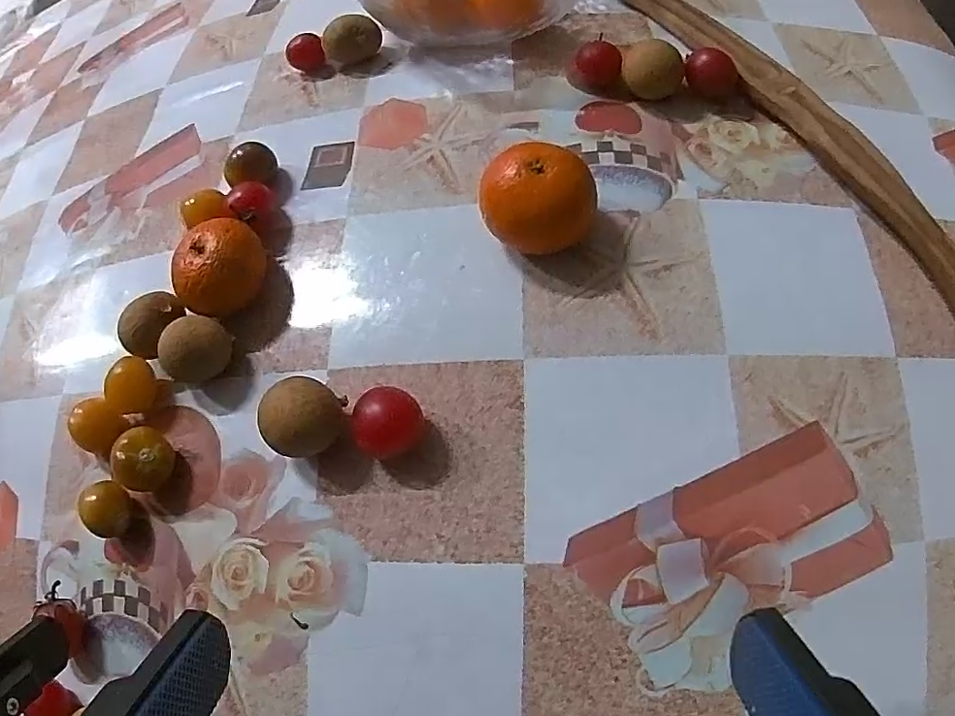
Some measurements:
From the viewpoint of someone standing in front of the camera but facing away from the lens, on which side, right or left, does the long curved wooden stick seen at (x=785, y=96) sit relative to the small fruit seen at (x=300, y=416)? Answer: right
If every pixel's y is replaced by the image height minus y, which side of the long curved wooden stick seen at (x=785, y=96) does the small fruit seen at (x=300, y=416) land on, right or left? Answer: left
